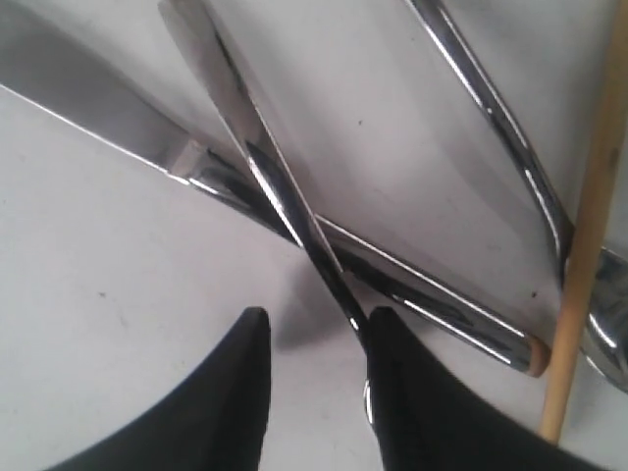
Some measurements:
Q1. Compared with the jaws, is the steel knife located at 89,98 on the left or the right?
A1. left

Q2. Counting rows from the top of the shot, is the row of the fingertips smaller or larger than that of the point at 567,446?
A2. smaller

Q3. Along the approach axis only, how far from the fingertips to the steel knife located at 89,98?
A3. approximately 0.020 m

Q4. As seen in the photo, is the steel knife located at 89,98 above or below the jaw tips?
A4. above

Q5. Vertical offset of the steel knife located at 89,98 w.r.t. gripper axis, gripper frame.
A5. 0.056 m up

